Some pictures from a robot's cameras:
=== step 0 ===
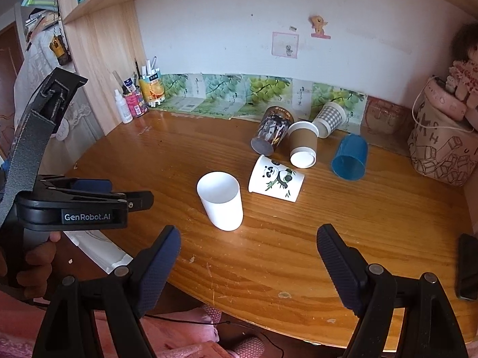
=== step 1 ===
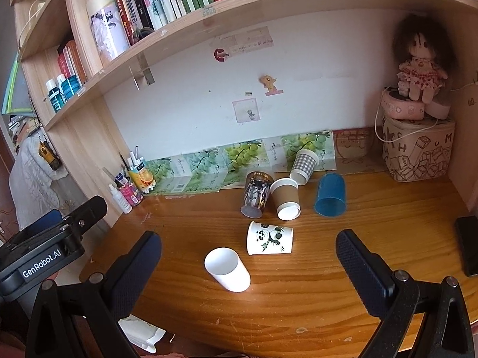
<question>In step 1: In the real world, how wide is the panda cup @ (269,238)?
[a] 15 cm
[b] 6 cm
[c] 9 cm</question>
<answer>b</answer>
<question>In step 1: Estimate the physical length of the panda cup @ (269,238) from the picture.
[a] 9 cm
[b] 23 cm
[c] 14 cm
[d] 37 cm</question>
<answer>a</answer>
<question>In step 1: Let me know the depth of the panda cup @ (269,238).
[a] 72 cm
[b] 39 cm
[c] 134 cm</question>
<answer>b</answer>
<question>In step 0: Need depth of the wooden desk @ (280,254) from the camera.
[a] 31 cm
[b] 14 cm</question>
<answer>a</answer>
